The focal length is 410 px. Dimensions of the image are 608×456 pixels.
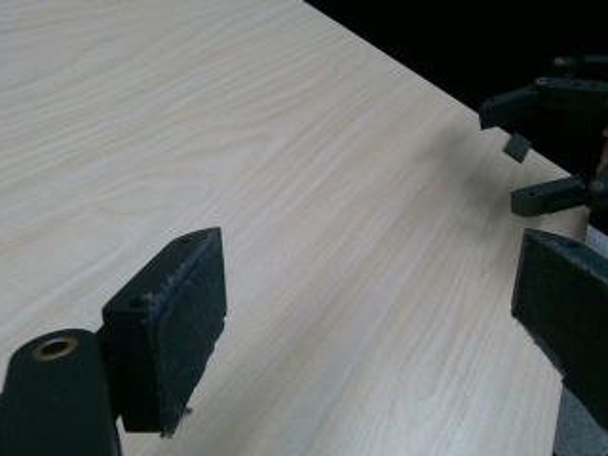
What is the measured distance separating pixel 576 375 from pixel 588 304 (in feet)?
0.045

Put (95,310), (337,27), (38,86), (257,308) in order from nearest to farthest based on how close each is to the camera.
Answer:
(95,310) → (257,308) → (38,86) → (337,27)

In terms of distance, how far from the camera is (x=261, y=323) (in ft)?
0.650

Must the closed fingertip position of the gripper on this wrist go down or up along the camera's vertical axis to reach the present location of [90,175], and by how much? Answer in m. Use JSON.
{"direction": "up", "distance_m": 0.035}

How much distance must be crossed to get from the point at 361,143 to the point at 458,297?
0.139 meters

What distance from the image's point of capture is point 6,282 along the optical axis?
179 mm

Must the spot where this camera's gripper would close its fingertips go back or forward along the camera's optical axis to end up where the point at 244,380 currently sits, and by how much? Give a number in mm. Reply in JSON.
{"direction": "forward", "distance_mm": 67}

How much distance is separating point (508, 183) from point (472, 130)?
2.77 inches

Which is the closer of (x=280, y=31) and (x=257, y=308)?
(x=257, y=308)

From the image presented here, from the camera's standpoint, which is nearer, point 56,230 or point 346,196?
point 56,230

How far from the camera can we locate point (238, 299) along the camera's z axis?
20.3 centimetres

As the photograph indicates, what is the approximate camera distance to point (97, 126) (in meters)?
0.250

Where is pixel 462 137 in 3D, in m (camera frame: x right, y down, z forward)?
(0.146, -0.083, 0.370)

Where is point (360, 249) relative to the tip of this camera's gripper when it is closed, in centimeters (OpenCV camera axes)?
(1.6, 0.6, 13.4)

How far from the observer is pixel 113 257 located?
199 millimetres

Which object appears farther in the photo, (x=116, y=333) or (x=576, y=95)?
(x=576, y=95)

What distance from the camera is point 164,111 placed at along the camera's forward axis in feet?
0.904

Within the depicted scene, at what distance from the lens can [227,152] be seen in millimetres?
267

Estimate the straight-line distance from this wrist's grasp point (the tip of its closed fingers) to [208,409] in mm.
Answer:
103

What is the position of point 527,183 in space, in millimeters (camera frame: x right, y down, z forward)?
(200, -40, 354)

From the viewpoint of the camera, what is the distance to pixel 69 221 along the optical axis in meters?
0.204

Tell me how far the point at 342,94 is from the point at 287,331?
23.4 centimetres

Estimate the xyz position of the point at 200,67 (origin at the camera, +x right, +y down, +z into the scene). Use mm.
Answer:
(-78, -122, 320)

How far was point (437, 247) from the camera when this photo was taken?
0.268 meters

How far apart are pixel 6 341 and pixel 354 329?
146mm

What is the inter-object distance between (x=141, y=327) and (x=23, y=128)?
21.9 cm

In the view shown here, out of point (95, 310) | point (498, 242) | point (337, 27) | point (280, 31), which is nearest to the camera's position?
point (95, 310)
